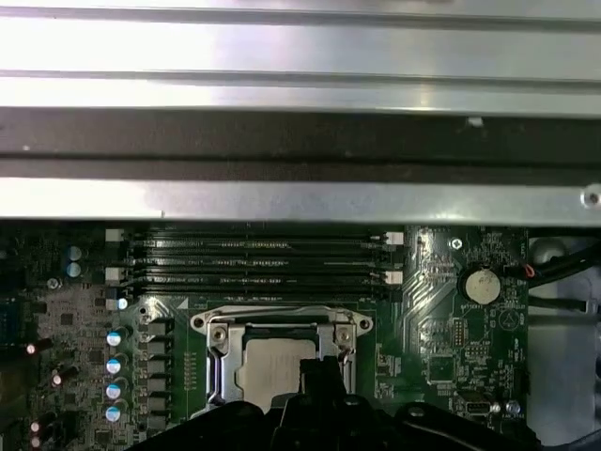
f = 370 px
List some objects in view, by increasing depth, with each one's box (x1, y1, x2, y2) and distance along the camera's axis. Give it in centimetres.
- cylindrical capacitor: [52, 365, 79, 387], 20.0 cm
- cylindrical capacitor: [66, 262, 83, 278], 20.1 cm
- cylindrical capacitor: [106, 377, 129, 400], 20.1 cm
- cylindrical capacitor: [67, 245, 84, 261], 20.1 cm
- cylindrical capacitor: [106, 326, 131, 347], 20.1 cm
- cylindrical capacitor: [30, 412, 57, 434], 20.1 cm
- cylindrical capacitor: [106, 353, 129, 375], 20.2 cm
- metal CPU socket bracket: [191, 305, 374, 412], 20.3 cm
- cylindrical capacitor: [25, 338, 53, 355], 20.3 cm
- cylindrical capacitor: [105, 399, 129, 423], 20.4 cm
- green computer motherboard: [0, 224, 528, 450], 20.9 cm
- black cable: [529, 260, 595, 288], 22.1 cm
- black cable: [534, 241, 601, 276], 22.2 cm
- black cable: [528, 227, 601, 238], 22.7 cm
- black cable: [529, 295, 586, 313], 23.1 cm

